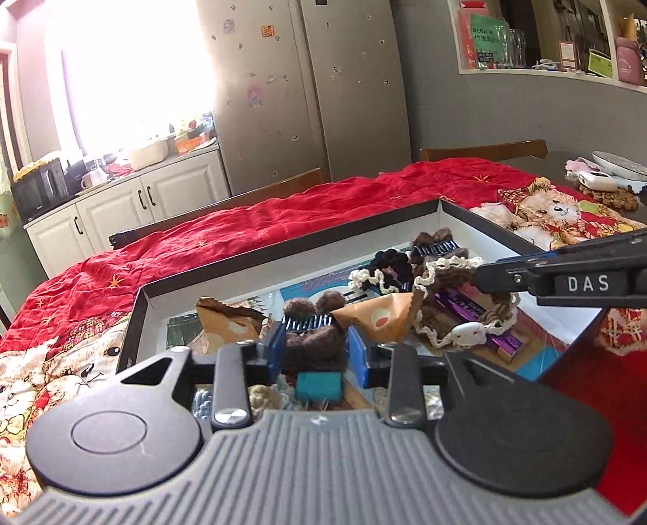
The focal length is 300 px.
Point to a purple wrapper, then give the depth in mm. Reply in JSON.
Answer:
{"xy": [477, 311], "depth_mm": 185}

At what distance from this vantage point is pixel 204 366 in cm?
9.1

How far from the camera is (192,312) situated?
250mm

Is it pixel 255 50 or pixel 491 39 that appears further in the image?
pixel 255 50

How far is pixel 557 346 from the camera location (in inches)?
5.91

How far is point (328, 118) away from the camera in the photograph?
123.9 cm

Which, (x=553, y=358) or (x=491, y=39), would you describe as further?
(x=491, y=39)

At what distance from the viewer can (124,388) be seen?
2.39 inches

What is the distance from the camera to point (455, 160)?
54.2 cm

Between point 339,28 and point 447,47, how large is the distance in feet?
1.606

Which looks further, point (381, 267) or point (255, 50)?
point (255, 50)

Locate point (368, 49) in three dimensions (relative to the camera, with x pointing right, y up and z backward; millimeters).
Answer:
(222, 973, -1151)

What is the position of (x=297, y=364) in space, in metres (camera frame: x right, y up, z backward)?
(-0.014, -0.064, -0.172)

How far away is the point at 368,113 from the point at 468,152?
72.3 centimetres

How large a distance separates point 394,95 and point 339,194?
1.132m

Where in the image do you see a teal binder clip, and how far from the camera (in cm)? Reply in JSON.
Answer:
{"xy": [318, 386], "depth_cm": 15.9}

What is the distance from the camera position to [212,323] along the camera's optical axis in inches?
6.84

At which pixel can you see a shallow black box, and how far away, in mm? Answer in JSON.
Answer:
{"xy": [283, 258], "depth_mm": 273}

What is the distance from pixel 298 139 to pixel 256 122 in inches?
7.93

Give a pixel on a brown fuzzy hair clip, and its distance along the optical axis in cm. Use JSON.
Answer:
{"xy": [313, 335], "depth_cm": 17.3}

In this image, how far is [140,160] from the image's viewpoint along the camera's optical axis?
1.405m
